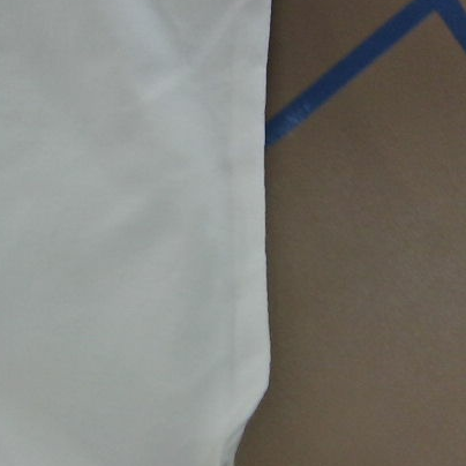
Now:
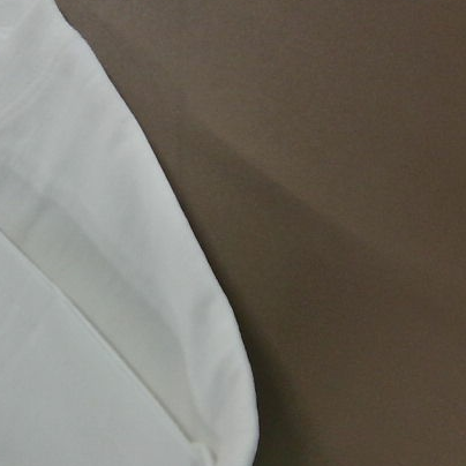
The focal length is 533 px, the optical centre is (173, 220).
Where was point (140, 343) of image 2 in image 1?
out of view
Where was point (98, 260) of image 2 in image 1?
out of view
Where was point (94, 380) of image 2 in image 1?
out of view
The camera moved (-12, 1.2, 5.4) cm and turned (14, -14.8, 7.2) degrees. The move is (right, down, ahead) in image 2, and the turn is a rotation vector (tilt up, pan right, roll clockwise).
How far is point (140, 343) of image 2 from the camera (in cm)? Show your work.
Match in image 1: out of view, so can't triangulate
Depth ≈ 20.2 cm
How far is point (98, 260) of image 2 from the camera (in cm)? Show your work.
Match in image 1: out of view, so can't triangulate
Depth ≈ 21.3 cm
